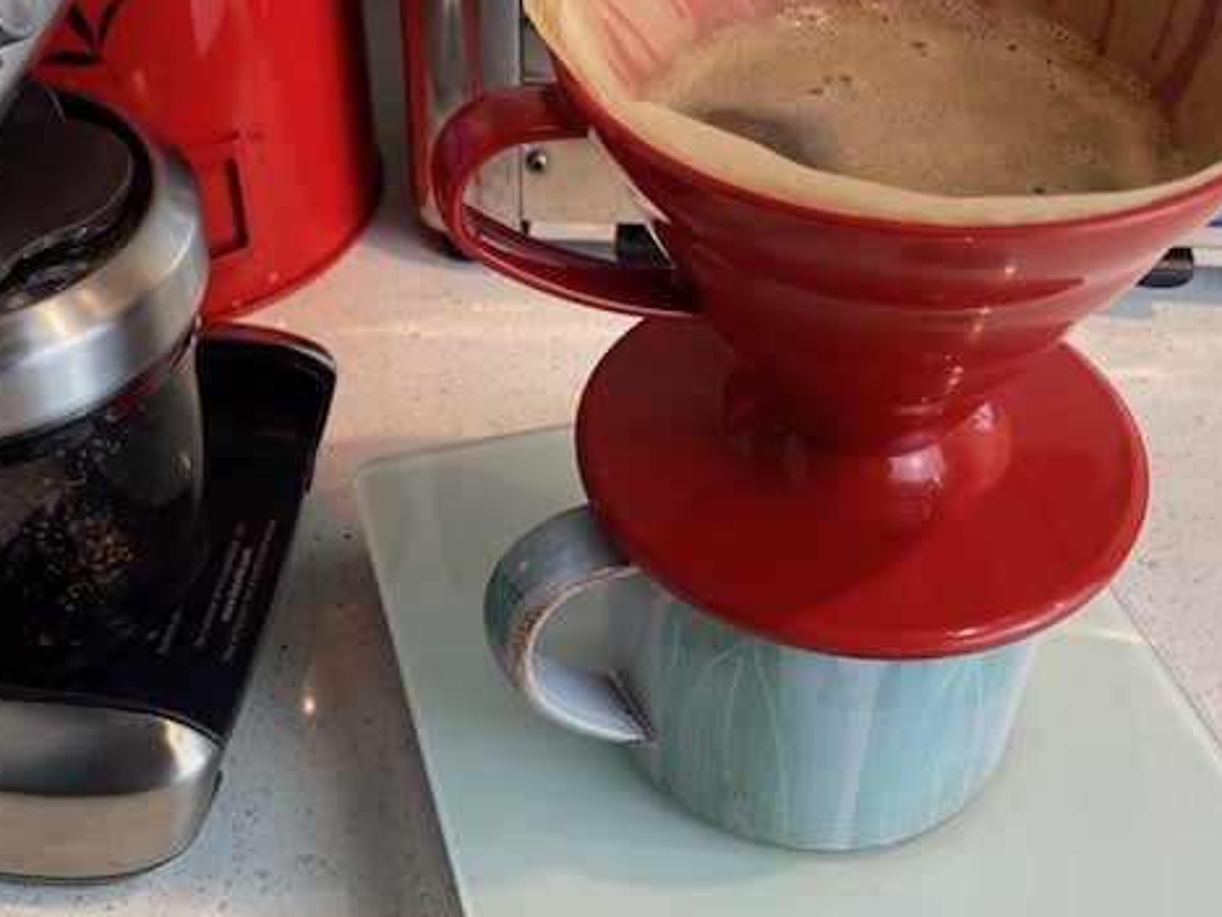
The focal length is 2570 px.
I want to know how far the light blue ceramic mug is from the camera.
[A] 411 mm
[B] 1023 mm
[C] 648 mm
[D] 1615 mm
A
